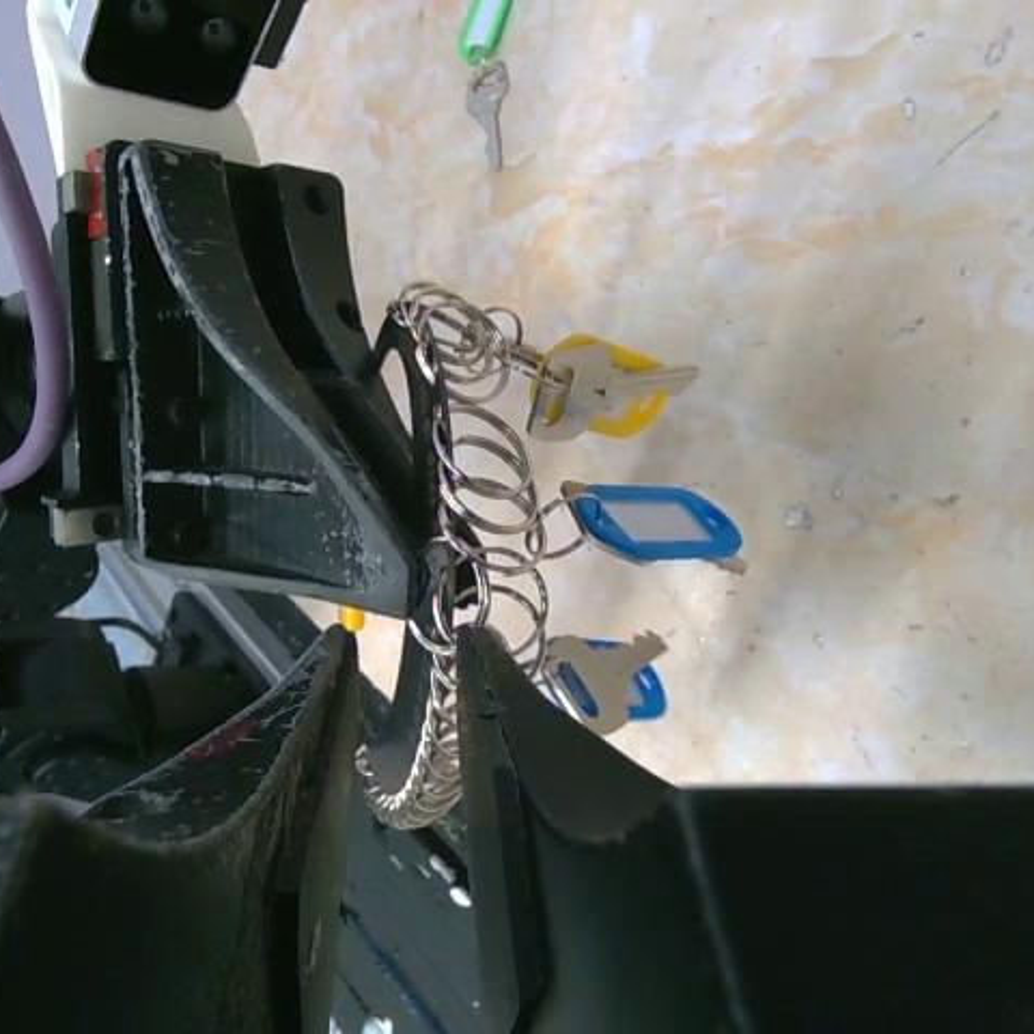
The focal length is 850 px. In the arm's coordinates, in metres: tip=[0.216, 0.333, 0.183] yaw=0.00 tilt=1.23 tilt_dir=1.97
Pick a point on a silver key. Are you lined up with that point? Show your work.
Silver key: at (487, 87)
Spot straight below the gripper: (632, 649)
Offset right in the picture ≈ -0.127 m
Offset up in the picture ≈ 0.266 m
Picture right, in the arm's axes = (cos(yaw), sin(yaw)) = (cos(0.00), sin(0.00)) = (1.000, 0.000)
Picture up, in the arm's axes = (-sin(yaw), cos(yaw)) = (0.000, 1.000)
Move = offset right * picture right + offset up * picture up = -0.127 * (1.000, 0.000) + 0.266 * (0.000, 1.000) = (-0.127, 0.266) m
Target = tip + move = (0.216, 0.333) + (-0.127, 0.266) = (0.089, 0.599) m
Distance to move = sqrt((-0.127)^2 + 0.266^2) = 0.295 m
Lined up (within 0.02 m)? 0.295 >= 0.02, so no
